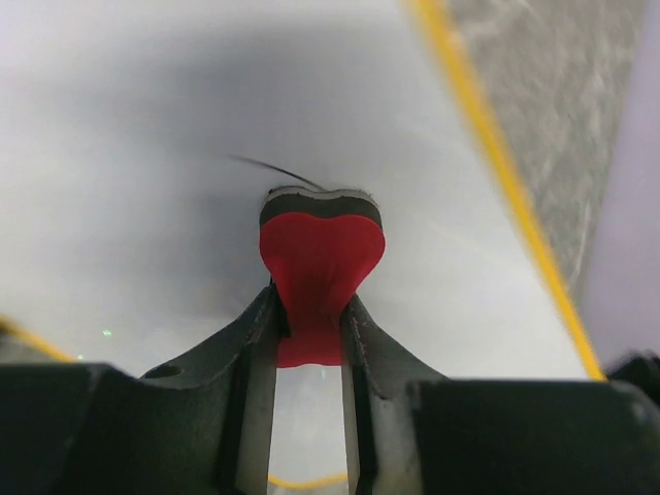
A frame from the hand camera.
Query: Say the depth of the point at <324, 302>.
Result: About 12.8 cm
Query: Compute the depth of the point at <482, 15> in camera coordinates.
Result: About 32.0 cm
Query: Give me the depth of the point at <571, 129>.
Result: About 44.4 cm
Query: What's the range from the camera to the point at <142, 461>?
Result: About 4.2 cm
